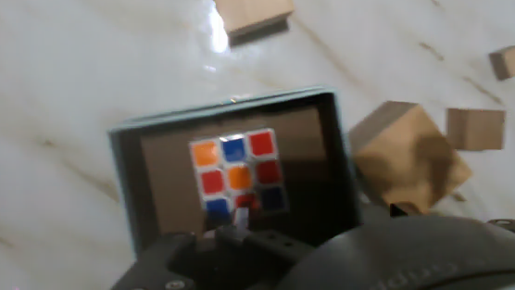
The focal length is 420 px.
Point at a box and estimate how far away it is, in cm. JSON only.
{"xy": [409, 157], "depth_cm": 27.8}
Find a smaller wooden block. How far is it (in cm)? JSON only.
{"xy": [475, 128], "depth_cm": 31.3}
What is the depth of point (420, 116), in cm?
27.7
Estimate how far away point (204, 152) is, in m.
0.272
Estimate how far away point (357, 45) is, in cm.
32.9
